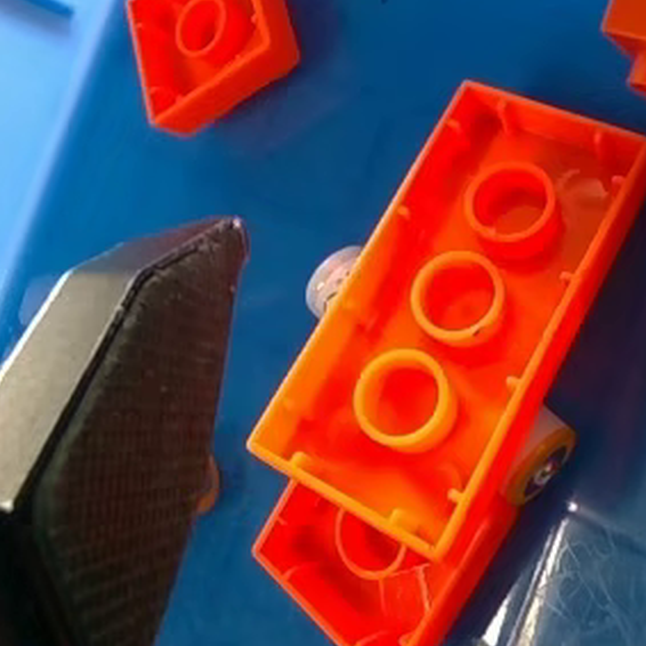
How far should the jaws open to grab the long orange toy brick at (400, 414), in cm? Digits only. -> 3.3
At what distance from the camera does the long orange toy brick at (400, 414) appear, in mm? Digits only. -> 130
